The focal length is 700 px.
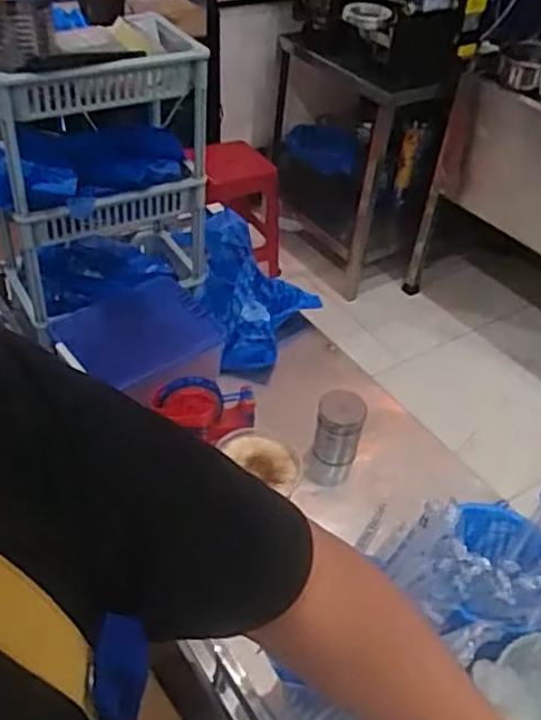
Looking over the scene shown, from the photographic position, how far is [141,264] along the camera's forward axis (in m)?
1.278

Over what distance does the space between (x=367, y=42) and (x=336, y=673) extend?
2.156 meters

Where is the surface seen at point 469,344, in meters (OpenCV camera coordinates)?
(0.670, -0.051, 2.379)

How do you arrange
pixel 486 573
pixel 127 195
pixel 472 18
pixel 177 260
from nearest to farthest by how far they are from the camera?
pixel 486 573, pixel 127 195, pixel 177 260, pixel 472 18

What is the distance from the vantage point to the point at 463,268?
260.9 centimetres

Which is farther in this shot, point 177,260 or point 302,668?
point 177,260

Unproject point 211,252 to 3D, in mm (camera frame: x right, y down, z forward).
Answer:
(-110, -201, 1302)

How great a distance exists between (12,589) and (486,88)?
2.227 metres

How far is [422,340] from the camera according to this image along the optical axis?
7.862 ft

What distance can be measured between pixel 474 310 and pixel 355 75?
36.36 inches

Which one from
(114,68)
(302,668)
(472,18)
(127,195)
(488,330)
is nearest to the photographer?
(302,668)

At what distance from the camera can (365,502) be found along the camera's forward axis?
39.96 inches

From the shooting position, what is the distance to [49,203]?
1.001 metres

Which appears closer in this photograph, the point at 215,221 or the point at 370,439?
the point at 370,439

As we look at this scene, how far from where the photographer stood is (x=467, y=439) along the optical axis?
2.174 metres

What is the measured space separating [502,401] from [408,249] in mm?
699

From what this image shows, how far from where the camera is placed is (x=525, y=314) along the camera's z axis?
2.442 m

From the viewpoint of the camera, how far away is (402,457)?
1038 millimetres

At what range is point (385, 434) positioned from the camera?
1.081m

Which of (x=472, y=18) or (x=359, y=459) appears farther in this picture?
(x=472, y=18)

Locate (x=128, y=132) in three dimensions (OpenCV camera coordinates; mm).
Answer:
(-222, -357, 1087)

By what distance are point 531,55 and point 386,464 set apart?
5.912 ft

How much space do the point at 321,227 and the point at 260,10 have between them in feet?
2.783
